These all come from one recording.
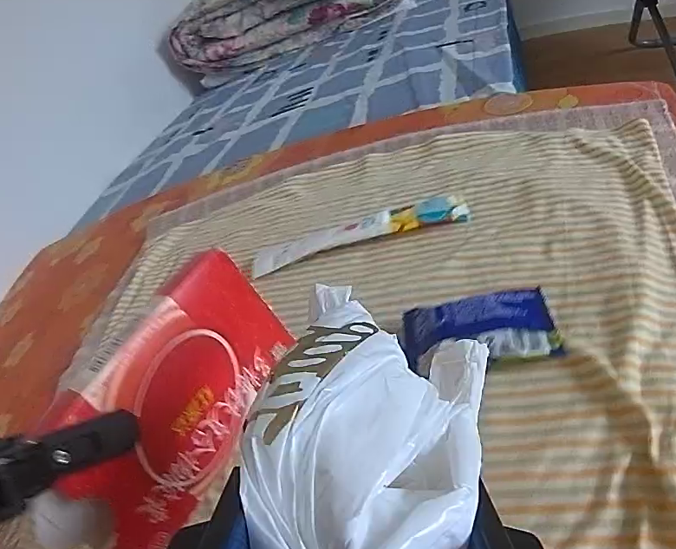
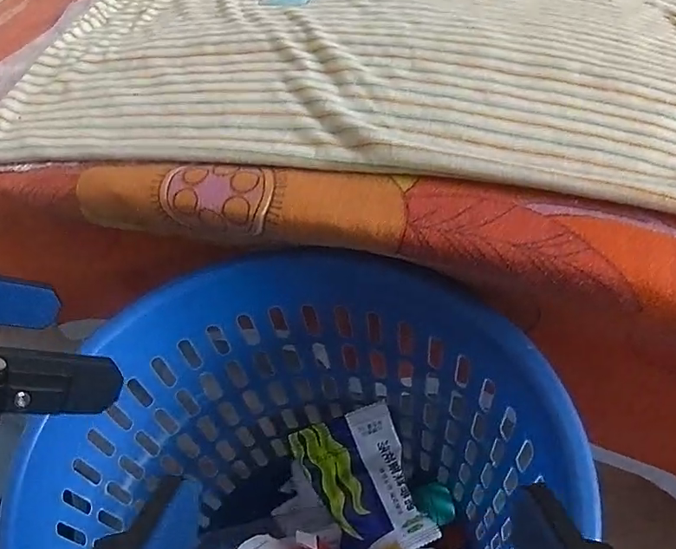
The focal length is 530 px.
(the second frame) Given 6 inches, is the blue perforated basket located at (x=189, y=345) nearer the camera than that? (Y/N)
N

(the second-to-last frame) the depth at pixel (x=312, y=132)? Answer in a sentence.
The distance from the camera to pixel (x=312, y=132) is 29.3 inches.

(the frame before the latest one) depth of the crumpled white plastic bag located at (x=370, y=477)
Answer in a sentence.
Seen from the camera, the crumpled white plastic bag located at (x=370, y=477) lies at a depth of 3.4 inches.

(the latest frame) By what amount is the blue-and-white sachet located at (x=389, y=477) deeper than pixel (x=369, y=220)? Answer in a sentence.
Measured from the camera, the blue-and-white sachet located at (x=389, y=477) sits behind pixel (x=369, y=220) by 4.1 inches.

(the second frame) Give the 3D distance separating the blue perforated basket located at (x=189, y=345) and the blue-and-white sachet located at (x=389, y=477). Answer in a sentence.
The segment joining the blue perforated basket located at (x=189, y=345) and the blue-and-white sachet located at (x=389, y=477) has a length of 5.2 inches.

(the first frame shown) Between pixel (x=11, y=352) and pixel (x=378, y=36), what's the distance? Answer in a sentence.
The vector from pixel (x=11, y=352) to pixel (x=378, y=36) has a length of 36.9 inches.

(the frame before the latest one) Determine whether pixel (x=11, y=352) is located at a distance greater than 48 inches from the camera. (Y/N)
N

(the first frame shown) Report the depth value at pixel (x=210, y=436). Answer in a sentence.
The distance from the camera to pixel (x=210, y=436) is 9.8 inches.

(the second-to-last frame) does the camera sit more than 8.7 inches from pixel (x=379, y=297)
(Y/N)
Y

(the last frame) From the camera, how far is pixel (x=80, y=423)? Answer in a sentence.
The depth of pixel (x=80, y=423) is 8.4 inches.

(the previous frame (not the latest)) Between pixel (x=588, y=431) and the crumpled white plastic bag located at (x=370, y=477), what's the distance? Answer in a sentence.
The real-world distance between pixel (x=588, y=431) and the crumpled white plastic bag located at (x=370, y=477) is approximately 7.3 inches.

